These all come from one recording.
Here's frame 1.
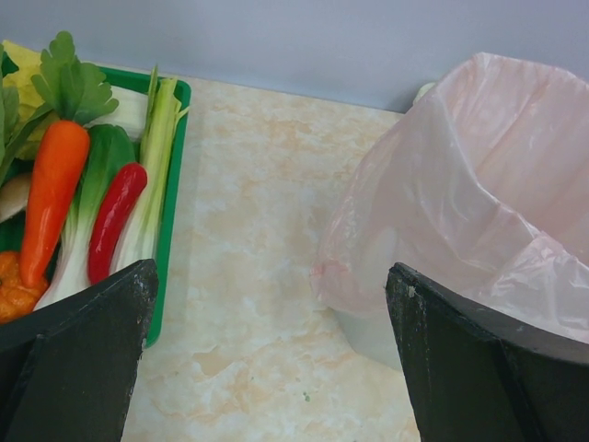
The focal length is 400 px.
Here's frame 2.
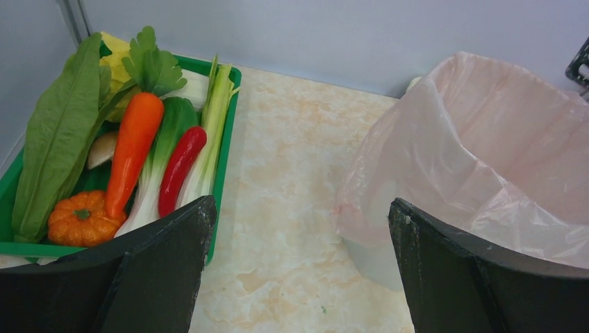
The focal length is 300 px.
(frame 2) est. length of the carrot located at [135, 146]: 16.4 centimetres
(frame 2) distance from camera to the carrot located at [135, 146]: 37.4 centimetres
